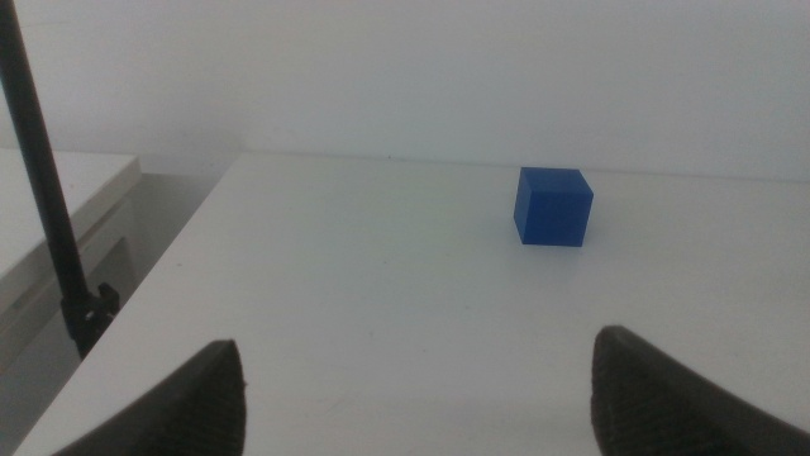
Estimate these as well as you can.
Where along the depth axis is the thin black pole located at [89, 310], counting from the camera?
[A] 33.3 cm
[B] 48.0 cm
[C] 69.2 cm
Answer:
B
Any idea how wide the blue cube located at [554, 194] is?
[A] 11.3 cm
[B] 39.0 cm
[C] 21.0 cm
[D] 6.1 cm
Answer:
D
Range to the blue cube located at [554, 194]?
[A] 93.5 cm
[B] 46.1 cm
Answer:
B
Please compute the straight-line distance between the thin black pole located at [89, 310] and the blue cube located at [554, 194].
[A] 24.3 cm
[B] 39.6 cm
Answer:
B
